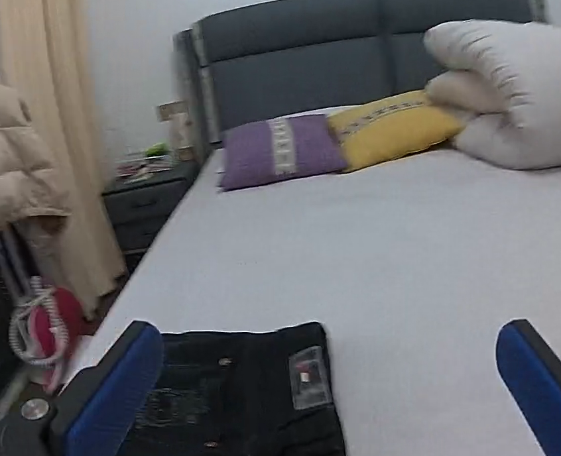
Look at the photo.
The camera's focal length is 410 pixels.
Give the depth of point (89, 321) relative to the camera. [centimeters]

Approx. 168.7 centimeters.

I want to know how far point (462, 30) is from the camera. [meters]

Approx. 1.105 meters.

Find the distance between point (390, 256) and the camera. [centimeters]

Approx. 70.6 centimeters.

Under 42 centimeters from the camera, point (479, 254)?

No.

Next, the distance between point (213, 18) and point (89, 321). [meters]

Approx. 1.609 meters.

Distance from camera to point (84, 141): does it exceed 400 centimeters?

No.

